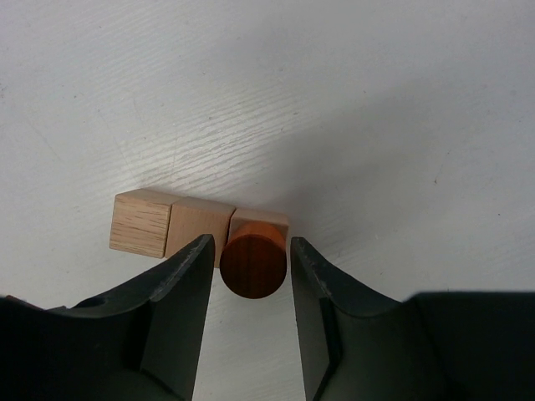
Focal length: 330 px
the reddish-brown round wooden cylinder @ [253, 266] distance from fingertips - 0.014 m
